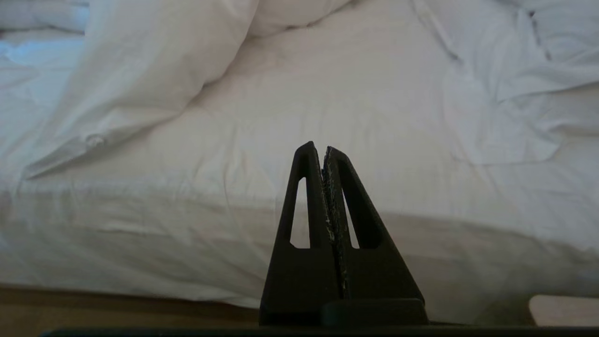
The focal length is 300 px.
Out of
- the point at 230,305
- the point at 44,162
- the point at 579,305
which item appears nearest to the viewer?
the point at 579,305

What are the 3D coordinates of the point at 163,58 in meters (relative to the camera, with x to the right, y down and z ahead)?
(-0.187, -0.154, 0.413)

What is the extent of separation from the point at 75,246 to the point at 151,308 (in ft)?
0.724

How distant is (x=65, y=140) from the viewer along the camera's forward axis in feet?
1.228

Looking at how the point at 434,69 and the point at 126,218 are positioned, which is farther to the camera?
the point at 434,69

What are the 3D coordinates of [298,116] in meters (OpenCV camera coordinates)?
(-0.002, -0.079, 0.445)

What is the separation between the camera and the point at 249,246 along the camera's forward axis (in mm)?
391

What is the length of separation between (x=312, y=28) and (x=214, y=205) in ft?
1.822

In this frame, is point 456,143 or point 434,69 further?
point 434,69

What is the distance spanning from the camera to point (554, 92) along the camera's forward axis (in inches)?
14.51

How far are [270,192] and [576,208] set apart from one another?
1.135 feet

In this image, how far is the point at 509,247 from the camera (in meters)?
0.342

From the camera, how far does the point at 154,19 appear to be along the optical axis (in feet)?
1.373

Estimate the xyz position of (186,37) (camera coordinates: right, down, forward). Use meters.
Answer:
(-0.161, -0.191, 0.431)

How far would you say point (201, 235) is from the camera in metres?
0.392

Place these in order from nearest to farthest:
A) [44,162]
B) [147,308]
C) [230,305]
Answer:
[44,162]
[230,305]
[147,308]

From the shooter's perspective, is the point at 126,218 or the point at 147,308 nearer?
the point at 126,218

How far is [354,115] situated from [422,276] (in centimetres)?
23.5

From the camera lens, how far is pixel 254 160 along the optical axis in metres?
0.392

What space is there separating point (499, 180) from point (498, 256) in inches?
3.50

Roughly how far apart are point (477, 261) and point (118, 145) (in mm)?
483

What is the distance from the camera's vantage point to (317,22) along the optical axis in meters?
0.777

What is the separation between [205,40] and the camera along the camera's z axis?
0.450m
